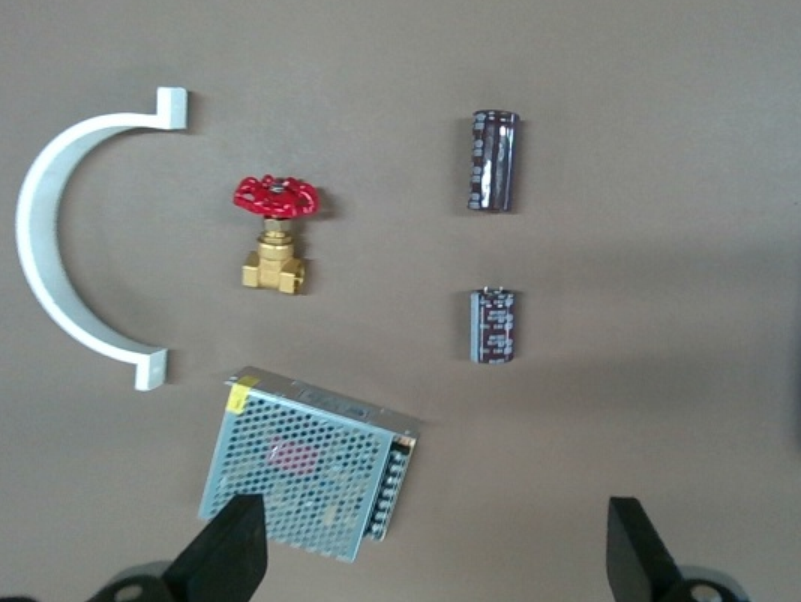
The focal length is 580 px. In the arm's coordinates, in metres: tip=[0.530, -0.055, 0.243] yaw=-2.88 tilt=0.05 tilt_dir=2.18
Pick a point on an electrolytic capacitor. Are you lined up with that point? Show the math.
Electrolytic capacitor: pixel (492, 129)
Going straight down, the gripper lands at: (452, 350)
Error right in the image ≈ 0.028 m
Error up in the image ≈ 0.145 m
Image right, in the arm's axes = (cos(yaw), sin(yaw)) = (cos(-2.88), sin(-2.88)) = (-0.966, -0.259)
Image up, in the arm's axes = (-sin(yaw), cos(yaw)) = (0.259, -0.966)
Move = error right × image right + error up × image up = 0.028 × (-0.966, -0.259) + 0.145 × (0.259, -0.966) = (0.011, -0.147) m
Goal = tip + move = (0.530, -0.055) + (0.011, -0.147) = (0.541, -0.202) m
Length of the move = √(0.011² + (-0.147)²) = 0.147 m
Lined up (within 0.02 m)? 0.147 ≥ 0.02, so no
